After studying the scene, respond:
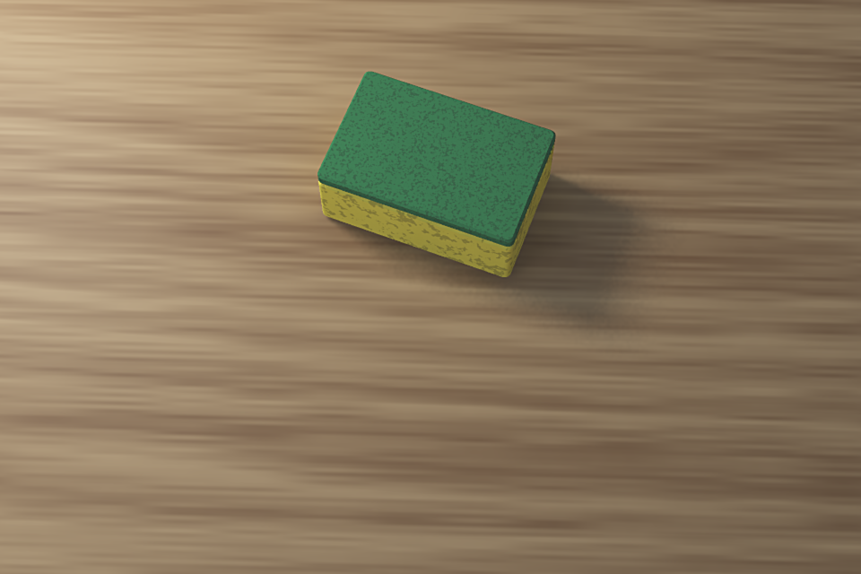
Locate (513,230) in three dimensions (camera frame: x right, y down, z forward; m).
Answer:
(0.034, -0.023, 0.603)

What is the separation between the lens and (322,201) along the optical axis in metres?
0.634

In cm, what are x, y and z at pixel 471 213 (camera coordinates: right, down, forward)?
(1.7, -3.0, 60.6)

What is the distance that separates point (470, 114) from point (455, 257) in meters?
0.062

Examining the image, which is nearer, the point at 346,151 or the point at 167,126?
the point at 346,151

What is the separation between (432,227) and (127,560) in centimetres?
18.3

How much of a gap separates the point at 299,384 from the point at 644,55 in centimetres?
22.5

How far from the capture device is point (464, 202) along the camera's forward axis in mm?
609

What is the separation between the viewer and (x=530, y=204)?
0.617 metres

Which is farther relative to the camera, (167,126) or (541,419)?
(167,126)

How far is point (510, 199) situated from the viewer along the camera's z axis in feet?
1.999

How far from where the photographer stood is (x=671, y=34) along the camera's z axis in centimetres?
68.7

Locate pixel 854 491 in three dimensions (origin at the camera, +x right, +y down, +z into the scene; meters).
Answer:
(0.172, 0.083, 0.595)

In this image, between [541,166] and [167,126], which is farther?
[167,126]

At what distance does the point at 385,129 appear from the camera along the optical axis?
0.623 m

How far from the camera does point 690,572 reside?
581 millimetres

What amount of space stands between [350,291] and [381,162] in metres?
0.058

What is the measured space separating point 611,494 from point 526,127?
0.158 m

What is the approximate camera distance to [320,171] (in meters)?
0.615

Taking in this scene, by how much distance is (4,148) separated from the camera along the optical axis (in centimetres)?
66.2

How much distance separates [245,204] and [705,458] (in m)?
0.227
